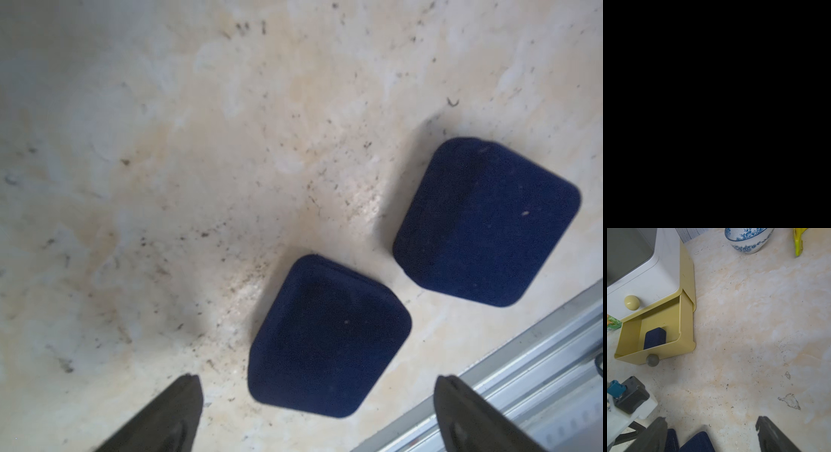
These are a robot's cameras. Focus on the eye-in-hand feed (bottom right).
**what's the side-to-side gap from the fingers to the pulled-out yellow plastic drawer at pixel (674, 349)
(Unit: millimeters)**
From here, 84 millimeters left.

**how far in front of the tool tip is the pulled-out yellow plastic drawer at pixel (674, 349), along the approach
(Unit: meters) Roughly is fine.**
That'd be 0.18 meters.

